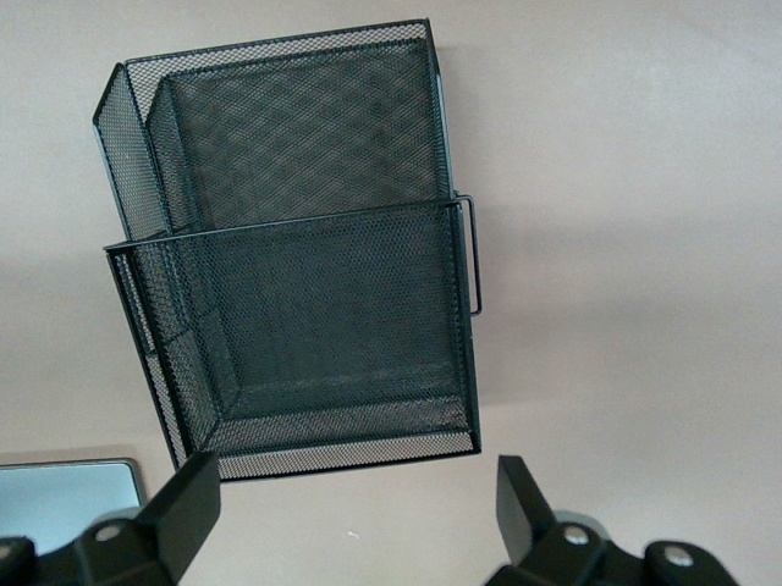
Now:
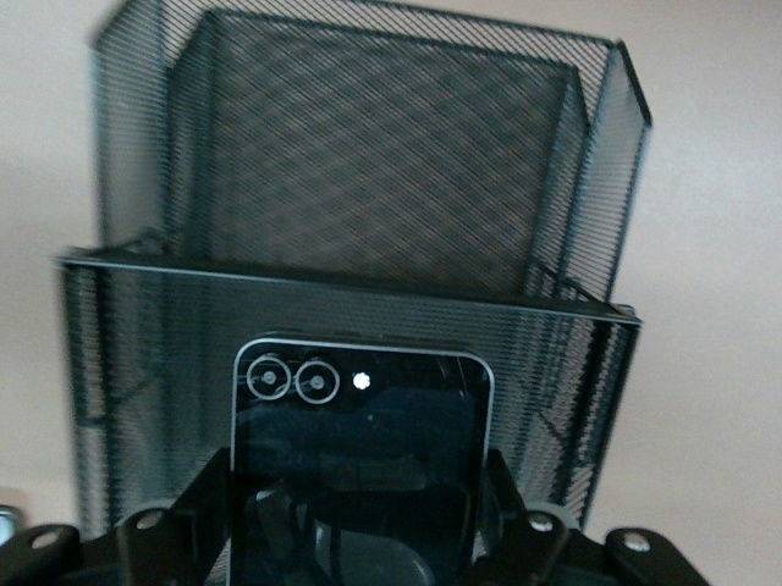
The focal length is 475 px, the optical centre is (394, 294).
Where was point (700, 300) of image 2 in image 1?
[586, 186]
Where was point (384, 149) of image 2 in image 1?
[308, 137]
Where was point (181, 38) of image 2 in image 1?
[149, 100]
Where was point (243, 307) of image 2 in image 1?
[242, 275]
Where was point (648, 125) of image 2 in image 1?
[440, 72]
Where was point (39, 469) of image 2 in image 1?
[138, 427]
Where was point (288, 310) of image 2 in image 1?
[274, 270]
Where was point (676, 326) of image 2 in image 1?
[572, 211]
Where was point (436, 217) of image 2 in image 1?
[360, 176]
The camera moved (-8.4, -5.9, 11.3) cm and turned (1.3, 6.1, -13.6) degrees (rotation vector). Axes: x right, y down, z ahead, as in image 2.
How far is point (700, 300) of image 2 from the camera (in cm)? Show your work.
Same point in image 1: (586, 186)
Lens distortion: small
Corrected for the turn = (586, 186) rotated by (-1.3, -6.1, 13.6) degrees = (547, 241)
Shift in x = 547 − 700 = -153 px
Pixels from centre = 547 − 394 = 153 px
Depth = (focal length × move right − pixels from centre × move ahead) ÷ shift = (475 × (-8.4) − 153 × 11.3) ÷ (-153) = (-3990 − 1728.9) ÷ (-153) = -5718.9 ÷ (-153) = 37.4 cm
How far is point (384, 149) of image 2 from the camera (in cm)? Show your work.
Same point in image 1: (308, 137)
Lens distortion: small
Corrected for the turn = (308, 137) rotated by (-1.3, -6.1, 13.6) degrees = (295, 124)
Shift in x = 295 − 384 = -89 px
Pixels from centre = 295 − 394 = -99 px
Depth = (focal length × move right − pixels from centre × move ahead) ÷ shift = (475 × (-8.4) − (-99) × 11.3) ÷ (-89) = (-3990 − (-1118.7)) ÷ (-89) = -2871.3 ÷ (-89) = 32.3 cm
